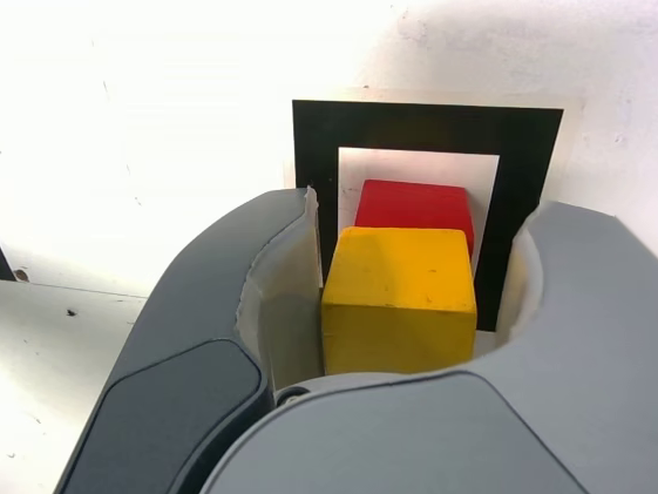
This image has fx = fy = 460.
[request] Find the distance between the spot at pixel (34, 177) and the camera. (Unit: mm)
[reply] 213 millimetres.
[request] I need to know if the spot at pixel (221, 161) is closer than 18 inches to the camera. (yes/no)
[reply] Yes.
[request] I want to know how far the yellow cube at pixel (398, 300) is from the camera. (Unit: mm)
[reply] 120 millimetres.
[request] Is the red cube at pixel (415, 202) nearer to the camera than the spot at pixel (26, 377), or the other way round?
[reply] The red cube at pixel (415, 202).
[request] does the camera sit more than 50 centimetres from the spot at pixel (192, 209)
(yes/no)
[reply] No.
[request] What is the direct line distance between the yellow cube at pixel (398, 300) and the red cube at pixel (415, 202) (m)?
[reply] 0.061 metres.
